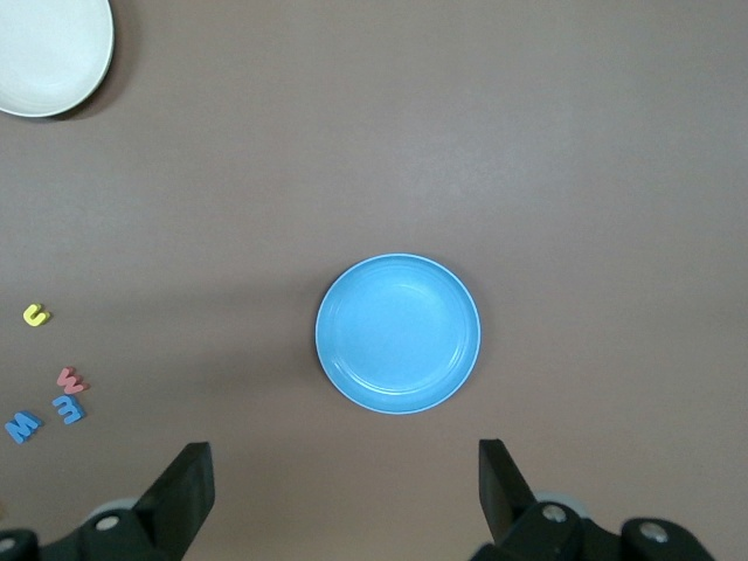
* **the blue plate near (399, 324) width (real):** 197 mm.
